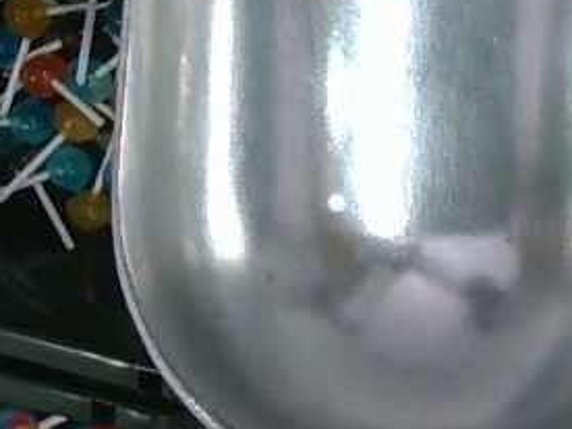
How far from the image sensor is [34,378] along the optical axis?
23.9 cm

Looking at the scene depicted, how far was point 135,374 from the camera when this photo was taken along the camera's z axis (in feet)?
0.75

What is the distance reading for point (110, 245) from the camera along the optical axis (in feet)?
0.96

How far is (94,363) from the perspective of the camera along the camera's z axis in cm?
23.0

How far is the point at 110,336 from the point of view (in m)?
0.24

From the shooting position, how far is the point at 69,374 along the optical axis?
24.0cm

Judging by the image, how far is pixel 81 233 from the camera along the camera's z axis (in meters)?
0.29

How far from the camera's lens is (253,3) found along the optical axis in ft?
0.31

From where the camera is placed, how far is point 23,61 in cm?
28.4
